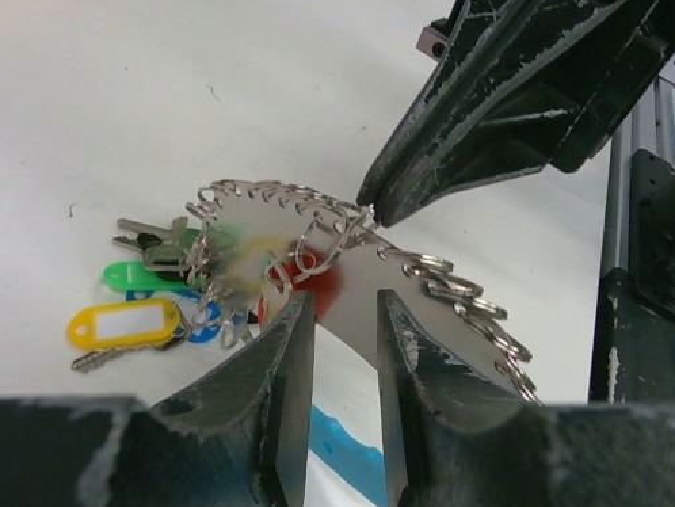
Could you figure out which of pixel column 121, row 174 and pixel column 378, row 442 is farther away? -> Pixel column 121, row 174 is the more distant one.
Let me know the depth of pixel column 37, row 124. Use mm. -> Pixel column 37, row 124 sits about 305mm away.
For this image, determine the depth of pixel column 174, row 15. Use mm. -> Pixel column 174, row 15 sits about 404mm away.
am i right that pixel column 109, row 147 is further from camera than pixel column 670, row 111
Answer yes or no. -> No
